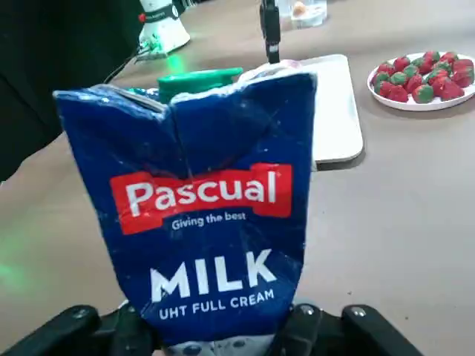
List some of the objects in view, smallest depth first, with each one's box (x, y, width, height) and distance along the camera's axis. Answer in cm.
1. red strawberry: [440, 81, 25, 20]; 46.3 cm
2. red strawberry: [432, 77, 19, 19]; 47.9 cm
3. red strawberry: [412, 85, 22, 19]; 48.0 cm
4. white tray: [301, 54, 63, 109]; 48.9 cm
5. red strawberry: [427, 69, 21, 16]; 49.5 cm
6. red strawberry: [453, 59, 21, 13]; 49.6 cm
7. red strawberry: [404, 74, 19, 19]; 50.0 cm
8. red strawberry: [387, 85, 21, 17]; 50.2 cm
9. red strawberry: [432, 60, 20, 14]; 50.5 cm
10. red strawberry: [390, 72, 19, 13]; 51.5 cm
11. red strawberry: [439, 52, 20, 13]; 51.6 cm
12. red strawberry: [375, 81, 19, 17]; 52.1 cm
13. red strawberry: [419, 58, 13, 17]; 52.3 cm
14. red strawberry: [424, 51, 16, 14]; 53.5 cm
15. red strawberry: [393, 56, 17, 16]; 54.8 cm
16. red strawberry: [376, 62, 20, 14]; 55.4 cm

